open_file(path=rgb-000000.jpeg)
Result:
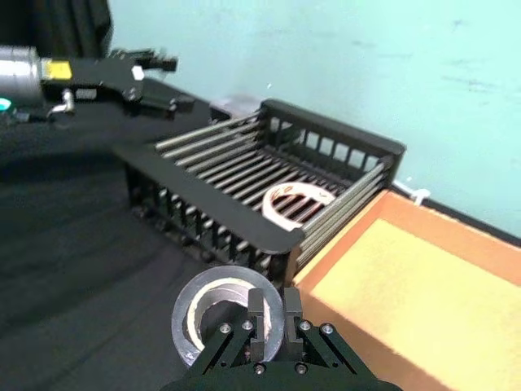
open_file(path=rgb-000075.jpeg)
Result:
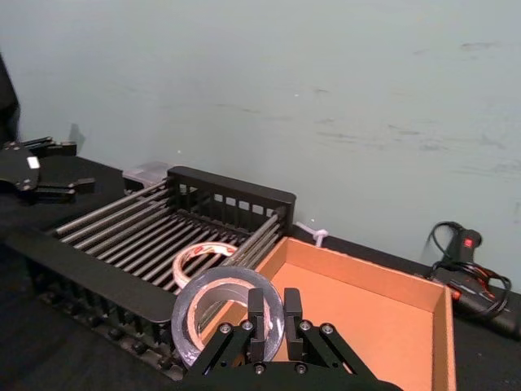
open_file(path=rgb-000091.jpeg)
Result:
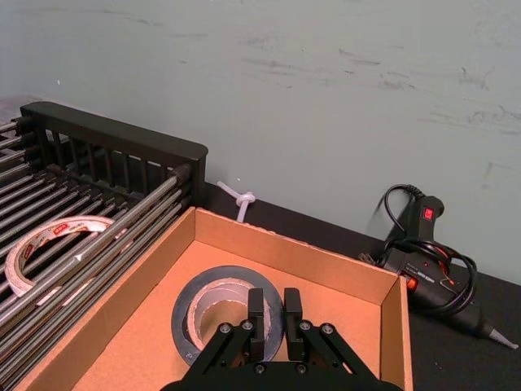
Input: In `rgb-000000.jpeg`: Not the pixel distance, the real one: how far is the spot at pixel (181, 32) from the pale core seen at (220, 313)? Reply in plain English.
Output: Measured in 3D, the distance from the spot at pixel (181, 32) to the pale core seen at (220, 313) is 650 millimetres.
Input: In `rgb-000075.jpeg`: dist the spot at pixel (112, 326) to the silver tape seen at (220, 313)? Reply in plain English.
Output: As the crow flies, the spot at pixel (112, 326) to the silver tape seen at (220, 313) is 108 millimetres.
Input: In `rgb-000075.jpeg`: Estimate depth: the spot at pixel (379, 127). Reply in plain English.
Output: Measured from the camera, the spot at pixel (379, 127) is 430 millimetres away.
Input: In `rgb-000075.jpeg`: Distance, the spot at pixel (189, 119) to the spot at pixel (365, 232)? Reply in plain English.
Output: Measured in 3D, the distance from the spot at pixel (189, 119) to the spot at pixel (365, 232) is 370 millimetres.
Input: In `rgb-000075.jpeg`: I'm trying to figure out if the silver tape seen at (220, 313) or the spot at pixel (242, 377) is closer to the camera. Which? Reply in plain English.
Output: Of the spot at pixel (242, 377) and the silver tape seen at (220, 313), the one nearer the lens is the spot at pixel (242, 377).
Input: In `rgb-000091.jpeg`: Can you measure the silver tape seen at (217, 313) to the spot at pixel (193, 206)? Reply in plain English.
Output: The distance from the silver tape seen at (217, 313) to the spot at pixel (193, 206) is 106 millimetres.
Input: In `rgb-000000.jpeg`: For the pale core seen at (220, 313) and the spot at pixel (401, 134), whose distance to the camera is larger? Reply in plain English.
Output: Between the pale core seen at (220, 313) and the spot at pixel (401, 134), the one lying at greater depth is the spot at pixel (401, 134).
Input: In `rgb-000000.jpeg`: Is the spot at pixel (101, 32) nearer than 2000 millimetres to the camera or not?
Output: Yes
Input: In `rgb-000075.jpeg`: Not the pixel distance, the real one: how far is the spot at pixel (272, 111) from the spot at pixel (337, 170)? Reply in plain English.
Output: From the spot at pixel (272, 111) to the spot at pixel (337, 170) it is 135 millimetres.
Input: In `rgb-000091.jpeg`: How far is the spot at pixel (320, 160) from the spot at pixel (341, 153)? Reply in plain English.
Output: The segment joining the spot at pixel (320, 160) and the spot at pixel (341, 153) has a length of 25 millimetres.
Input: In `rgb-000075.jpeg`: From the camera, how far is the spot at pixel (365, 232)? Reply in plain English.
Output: Measured from the camera, the spot at pixel (365, 232) is 494 millimetres away.
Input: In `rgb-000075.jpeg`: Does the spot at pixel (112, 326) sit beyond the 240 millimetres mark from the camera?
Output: Yes
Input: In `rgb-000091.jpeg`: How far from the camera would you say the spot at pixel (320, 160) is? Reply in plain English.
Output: The estimated depth of the spot at pixel (320, 160) from the camera is 359 millimetres.
